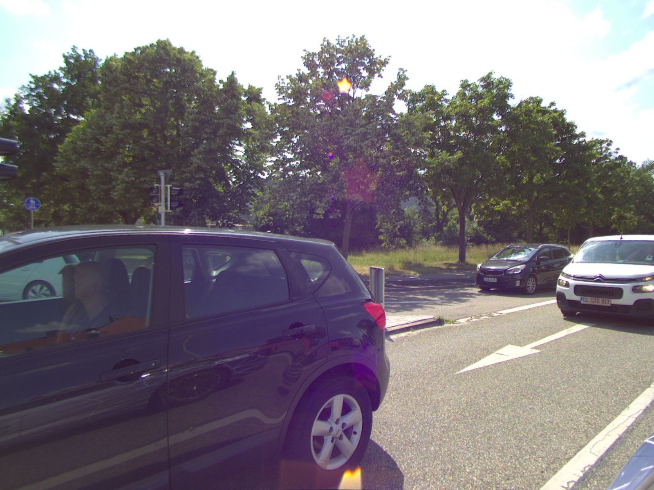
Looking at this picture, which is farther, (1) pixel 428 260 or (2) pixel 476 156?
(1) pixel 428 260

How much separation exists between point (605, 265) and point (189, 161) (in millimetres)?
16380

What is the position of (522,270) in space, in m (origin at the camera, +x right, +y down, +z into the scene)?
(6.10, 0.76, 12.60)

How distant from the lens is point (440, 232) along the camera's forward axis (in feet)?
174

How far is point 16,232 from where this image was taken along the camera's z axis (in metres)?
1.97

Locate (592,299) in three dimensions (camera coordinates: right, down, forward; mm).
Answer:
(5183, 1023, 7851)

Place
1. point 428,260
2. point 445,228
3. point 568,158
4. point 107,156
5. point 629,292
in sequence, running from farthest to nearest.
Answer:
1. point 445,228
2. point 568,158
3. point 428,260
4. point 107,156
5. point 629,292

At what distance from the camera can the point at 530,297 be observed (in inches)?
465

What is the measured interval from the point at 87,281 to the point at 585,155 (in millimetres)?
34449

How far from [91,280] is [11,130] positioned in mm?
38988

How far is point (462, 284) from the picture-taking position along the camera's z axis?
1511 cm

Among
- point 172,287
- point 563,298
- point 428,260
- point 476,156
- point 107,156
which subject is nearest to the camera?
point 172,287

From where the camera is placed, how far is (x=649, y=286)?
8117 millimetres

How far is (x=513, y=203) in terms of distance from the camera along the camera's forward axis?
2815 centimetres

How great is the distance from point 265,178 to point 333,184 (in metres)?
4.59

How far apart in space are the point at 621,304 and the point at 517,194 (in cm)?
2745

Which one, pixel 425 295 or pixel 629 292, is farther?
pixel 425 295

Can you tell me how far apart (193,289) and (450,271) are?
729 inches

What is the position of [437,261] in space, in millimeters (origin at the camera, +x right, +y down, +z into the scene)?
(7144, 1053, 26244)

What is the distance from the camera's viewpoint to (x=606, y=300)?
778 centimetres

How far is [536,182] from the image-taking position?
29352mm

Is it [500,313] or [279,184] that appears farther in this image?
[279,184]

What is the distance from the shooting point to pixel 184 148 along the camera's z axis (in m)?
21.0
